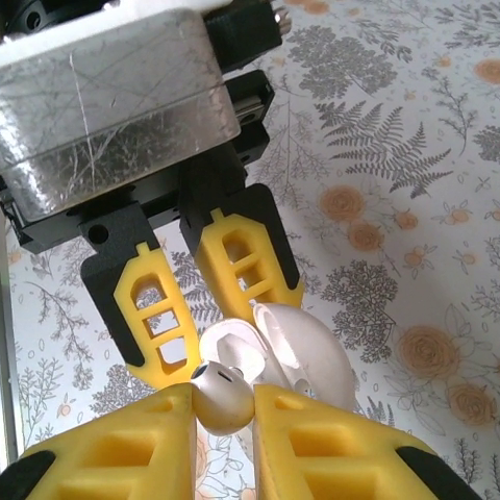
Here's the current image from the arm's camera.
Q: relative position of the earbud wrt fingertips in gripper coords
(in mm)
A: That's 0 mm to the left, 6 mm up and 5 mm back.
